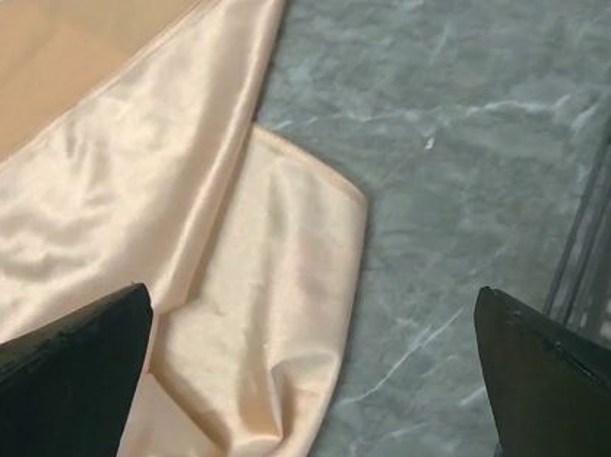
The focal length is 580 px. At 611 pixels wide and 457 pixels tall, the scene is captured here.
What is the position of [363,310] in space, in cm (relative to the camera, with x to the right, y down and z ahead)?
(3.5, 4.9, 34.4)

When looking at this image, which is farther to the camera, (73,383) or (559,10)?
(559,10)

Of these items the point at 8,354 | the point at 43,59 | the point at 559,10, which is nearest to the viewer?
the point at 8,354

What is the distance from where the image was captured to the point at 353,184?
343 mm

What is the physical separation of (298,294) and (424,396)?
9.7 centimetres

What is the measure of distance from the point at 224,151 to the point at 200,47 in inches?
2.53

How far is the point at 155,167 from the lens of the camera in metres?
0.351

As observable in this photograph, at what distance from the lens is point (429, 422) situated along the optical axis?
33.9 centimetres

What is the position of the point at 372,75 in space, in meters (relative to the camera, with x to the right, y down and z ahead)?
(0.040, -0.091, 0.342)

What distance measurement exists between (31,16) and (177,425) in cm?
26.4

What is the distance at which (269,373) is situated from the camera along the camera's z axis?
13.39 inches

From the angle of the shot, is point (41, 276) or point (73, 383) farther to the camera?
point (41, 276)

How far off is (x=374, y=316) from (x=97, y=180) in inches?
7.36

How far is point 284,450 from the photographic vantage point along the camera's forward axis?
32.7cm

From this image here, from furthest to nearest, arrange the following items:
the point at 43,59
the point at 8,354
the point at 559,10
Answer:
the point at 43,59 > the point at 559,10 > the point at 8,354

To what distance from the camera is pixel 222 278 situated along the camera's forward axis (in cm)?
34.9

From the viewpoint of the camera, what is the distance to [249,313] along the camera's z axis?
0.347 meters

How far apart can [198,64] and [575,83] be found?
0.225 m

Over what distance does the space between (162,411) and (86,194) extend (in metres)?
0.139

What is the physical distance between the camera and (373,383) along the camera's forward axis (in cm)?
34.2

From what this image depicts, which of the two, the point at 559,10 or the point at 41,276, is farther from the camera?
the point at 41,276

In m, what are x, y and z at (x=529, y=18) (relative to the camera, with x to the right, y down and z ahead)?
(0.133, -0.125, 0.334)

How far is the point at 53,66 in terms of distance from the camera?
356mm
